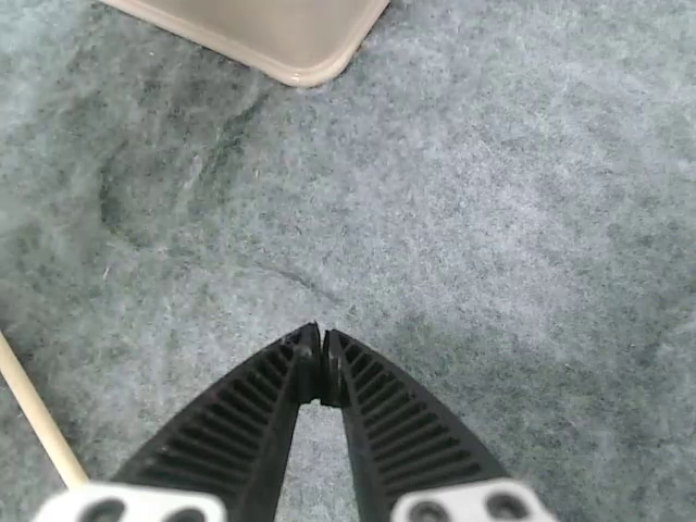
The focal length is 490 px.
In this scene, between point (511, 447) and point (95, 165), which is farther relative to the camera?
point (95, 165)

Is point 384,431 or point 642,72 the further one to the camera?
point 642,72

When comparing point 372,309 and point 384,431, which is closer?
point 384,431

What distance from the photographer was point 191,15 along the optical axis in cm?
19.1

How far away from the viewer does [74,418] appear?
0.157m

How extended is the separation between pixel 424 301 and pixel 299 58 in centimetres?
10.2

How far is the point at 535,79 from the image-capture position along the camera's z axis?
0.621 feet

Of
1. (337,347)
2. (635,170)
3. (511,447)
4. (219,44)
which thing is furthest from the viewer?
(219,44)

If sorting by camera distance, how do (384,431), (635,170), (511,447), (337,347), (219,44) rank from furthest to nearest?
(219,44) > (635,170) > (511,447) > (337,347) > (384,431)

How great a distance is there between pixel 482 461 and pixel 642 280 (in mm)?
112

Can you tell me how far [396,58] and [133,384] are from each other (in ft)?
0.504

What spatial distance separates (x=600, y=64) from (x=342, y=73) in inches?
3.93

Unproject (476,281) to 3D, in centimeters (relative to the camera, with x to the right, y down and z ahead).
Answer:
(4.0, 0.7, 16.6)

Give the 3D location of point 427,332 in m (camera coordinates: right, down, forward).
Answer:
(0.023, 0.023, 0.161)

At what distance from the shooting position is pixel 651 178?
0.571ft

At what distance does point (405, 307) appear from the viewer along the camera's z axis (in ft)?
0.538

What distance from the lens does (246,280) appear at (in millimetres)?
169

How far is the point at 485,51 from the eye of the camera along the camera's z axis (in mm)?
194

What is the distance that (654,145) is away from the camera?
0.583ft

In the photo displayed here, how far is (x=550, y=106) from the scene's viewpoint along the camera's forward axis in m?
0.185

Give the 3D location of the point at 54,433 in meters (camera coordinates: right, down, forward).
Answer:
(-0.094, 0.053, 0.153)

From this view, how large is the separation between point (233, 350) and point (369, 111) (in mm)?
102

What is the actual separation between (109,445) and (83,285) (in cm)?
5.5
